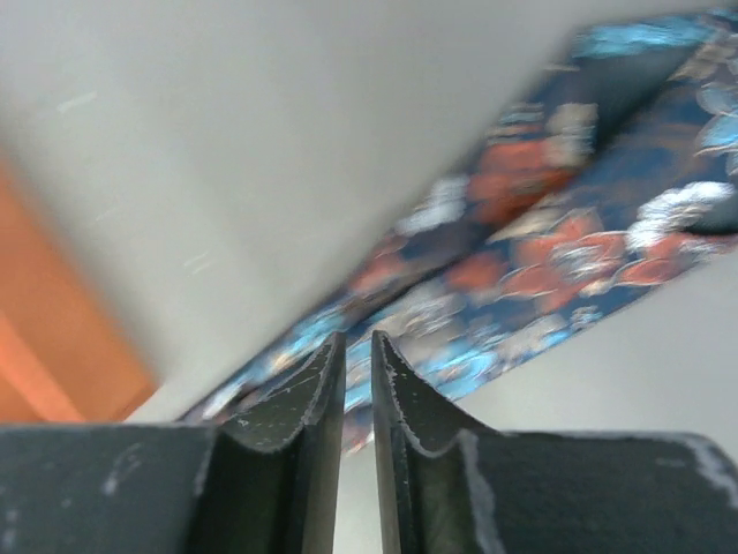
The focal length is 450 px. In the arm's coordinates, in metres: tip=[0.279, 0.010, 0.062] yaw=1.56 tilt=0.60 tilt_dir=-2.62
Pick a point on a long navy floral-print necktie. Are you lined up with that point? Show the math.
Long navy floral-print necktie: pixel (562, 219)
Where the gripper would land if lowered vertically: (393, 294)
Offset right in the image ~ 0.059 m
Offset up in the image ~ 0.038 m
Image right, in the arm's axes = (cos(yaw), sin(yaw)) = (cos(1.56), sin(1.56)) = (0.011, 1.000)
Image up, in the arm's axes = (-sin(yaw), cos(yaw)) = (-1.000, 0.011)
Move = offset right * image right + offset up * image up = 0.059 * (0.011, 1.000) + 0.038 * (-1.000, 0.011) = (-0.037, 0.059) m
New position = tip + move = (0.279, 0.010) + (-0.037, 0.059) = (0.242, 0.069) m
Length of the move = sqrt((-0.037)**2 + 0.059**2) = 0.070 m
Lined up (within 0.02 m)? 0.070 >= 0.02, so no
